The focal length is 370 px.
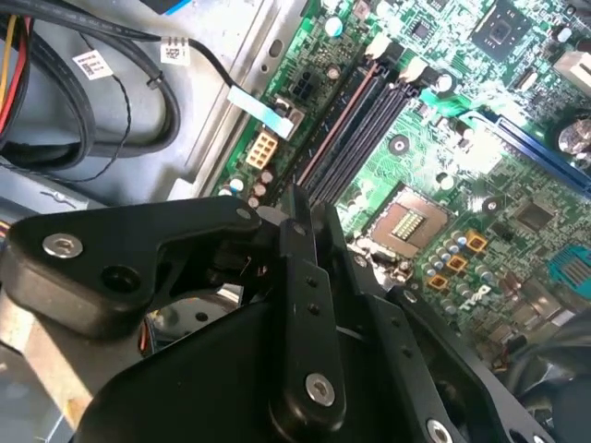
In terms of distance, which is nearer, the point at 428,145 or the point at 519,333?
the point at 428,145

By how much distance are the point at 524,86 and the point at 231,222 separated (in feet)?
0.588

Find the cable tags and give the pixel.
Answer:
[90,63]

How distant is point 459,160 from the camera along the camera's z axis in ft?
0.699

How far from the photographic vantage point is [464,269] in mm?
252

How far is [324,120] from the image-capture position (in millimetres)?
189

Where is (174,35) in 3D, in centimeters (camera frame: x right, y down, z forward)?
(-6.4, -9.8, 19.1)

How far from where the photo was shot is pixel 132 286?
7.0 cm

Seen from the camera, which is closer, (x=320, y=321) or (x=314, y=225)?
(x=320, y=321)

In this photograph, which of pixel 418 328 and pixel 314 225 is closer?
pixel 418 328

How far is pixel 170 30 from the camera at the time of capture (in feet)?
0.622

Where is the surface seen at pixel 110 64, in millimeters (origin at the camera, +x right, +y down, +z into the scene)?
(-99, -84, 194)

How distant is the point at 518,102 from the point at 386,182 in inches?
3.22

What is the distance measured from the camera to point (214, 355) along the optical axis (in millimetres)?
68

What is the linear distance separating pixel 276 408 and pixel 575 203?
250 mm

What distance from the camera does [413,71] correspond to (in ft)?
0.567

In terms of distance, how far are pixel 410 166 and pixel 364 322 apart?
14.6 centimetres

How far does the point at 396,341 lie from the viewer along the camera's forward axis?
3.28 inches
